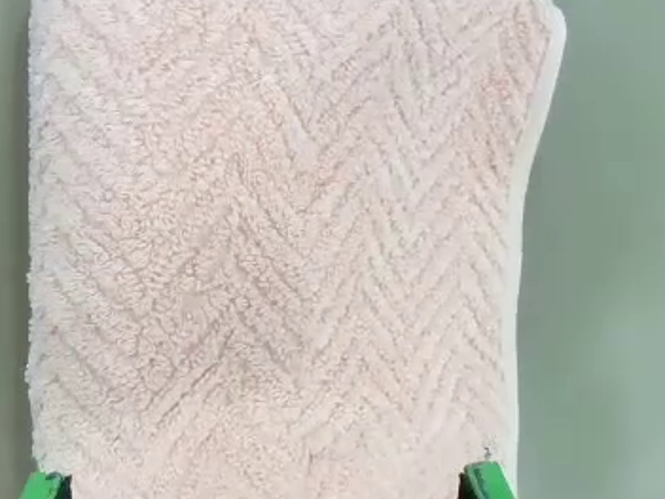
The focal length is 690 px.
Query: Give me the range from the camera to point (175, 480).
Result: About 20.4 cm from the camera.
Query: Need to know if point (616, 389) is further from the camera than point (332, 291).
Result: Yep.
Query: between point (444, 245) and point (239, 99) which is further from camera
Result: Point (444, 245), by depth.
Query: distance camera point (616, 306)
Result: Around 41.3 cm.
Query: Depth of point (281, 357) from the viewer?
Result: Roughly 22.2 cm from the viewpoint.
